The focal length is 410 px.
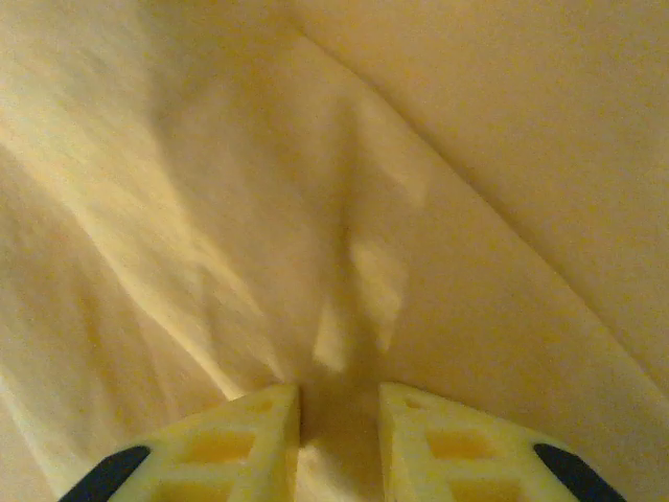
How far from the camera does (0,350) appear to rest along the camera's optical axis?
0.140 m

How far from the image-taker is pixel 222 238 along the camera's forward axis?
0.097 m

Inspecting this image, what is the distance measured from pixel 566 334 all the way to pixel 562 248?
0.65 inches

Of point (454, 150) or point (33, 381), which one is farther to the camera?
point (33, 381)

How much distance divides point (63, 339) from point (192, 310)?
5.8 cm

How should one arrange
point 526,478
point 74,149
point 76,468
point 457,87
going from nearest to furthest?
point 526,478 → point 457,87 → point 74,149 → point 76,468

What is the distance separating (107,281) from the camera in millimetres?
118

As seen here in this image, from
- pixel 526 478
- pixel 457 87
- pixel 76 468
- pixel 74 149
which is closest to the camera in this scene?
pixel 526 478

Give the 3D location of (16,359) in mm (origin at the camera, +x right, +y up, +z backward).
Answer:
(-110, -38, -137)

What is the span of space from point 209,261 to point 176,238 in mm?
11

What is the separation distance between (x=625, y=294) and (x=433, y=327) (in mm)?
35

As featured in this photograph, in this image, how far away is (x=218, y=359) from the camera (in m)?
0.103

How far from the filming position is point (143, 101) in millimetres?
101

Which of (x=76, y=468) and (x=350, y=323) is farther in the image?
(x=76, y=468)

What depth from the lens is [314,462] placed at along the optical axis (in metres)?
0.092

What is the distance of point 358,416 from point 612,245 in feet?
0.199

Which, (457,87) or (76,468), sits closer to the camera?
(457,87)

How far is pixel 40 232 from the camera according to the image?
0.411 ft

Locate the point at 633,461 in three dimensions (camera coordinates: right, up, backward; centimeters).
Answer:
(5.6, -4.0, -7.6)

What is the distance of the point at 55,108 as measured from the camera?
0.112m

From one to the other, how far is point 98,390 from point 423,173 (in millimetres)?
120

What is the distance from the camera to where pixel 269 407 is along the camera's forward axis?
0.074 m

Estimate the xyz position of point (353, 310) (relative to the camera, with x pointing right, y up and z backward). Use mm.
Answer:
(3, -13, -87)
